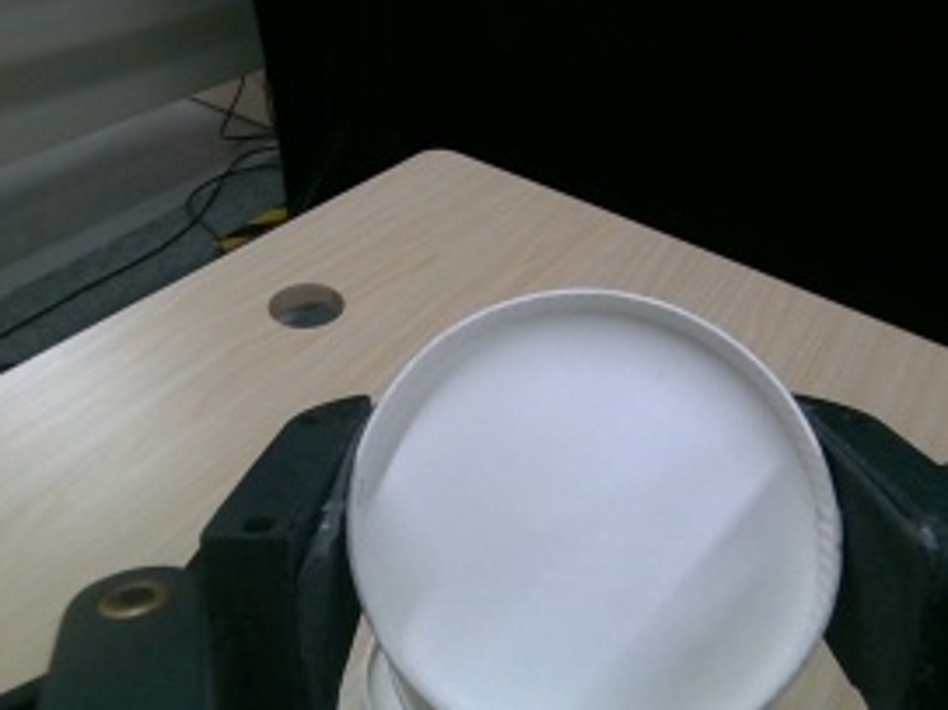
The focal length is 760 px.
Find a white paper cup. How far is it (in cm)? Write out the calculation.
Pixel: (592, 508)
Edges: (372, 621), (812, 439)
Apparent size = sqrt((812 - 372)^2 + (621 - 439)^2) = 476 px
Actual size: about 4.8 cm
Distance from the camera = focal length * actual size / apparent size = 760 * 4.8 / 476 = 7.7 cm
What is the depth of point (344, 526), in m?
0.079
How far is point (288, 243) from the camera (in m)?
0.553
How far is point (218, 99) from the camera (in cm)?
206.4
